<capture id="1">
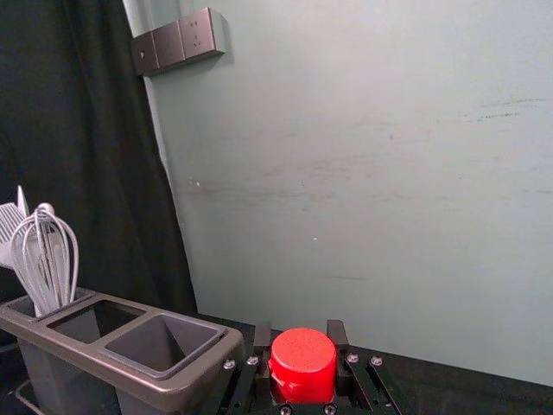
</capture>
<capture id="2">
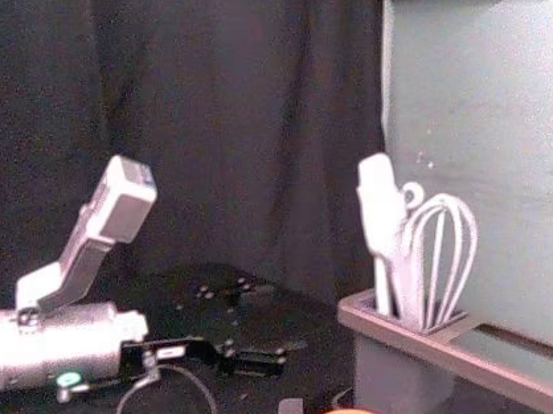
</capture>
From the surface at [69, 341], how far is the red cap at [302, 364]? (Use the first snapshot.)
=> 0.17 m
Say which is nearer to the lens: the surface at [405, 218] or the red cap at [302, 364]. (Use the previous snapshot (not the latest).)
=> the red cap at [302, 364]
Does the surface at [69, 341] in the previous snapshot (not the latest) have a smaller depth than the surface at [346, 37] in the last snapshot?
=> yes
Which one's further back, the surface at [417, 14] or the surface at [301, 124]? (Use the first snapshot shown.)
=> the surface at [301, 124]
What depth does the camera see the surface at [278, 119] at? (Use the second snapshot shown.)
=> 0.93 m
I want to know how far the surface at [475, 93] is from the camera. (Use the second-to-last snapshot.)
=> 0.56 m
